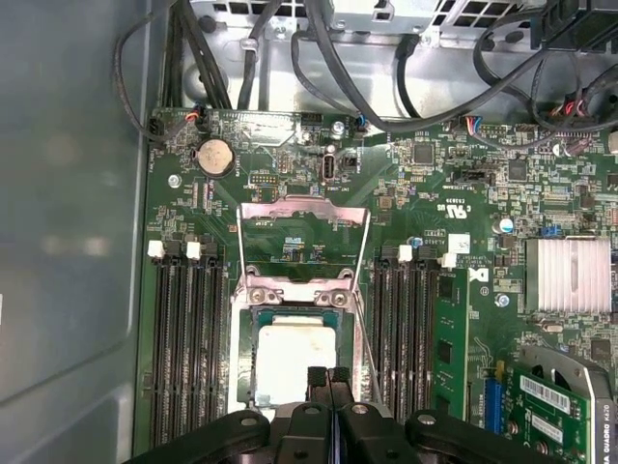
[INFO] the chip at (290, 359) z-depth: 21 cm
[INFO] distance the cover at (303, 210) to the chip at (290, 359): 8 cm
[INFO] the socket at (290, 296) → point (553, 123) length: 19 cm
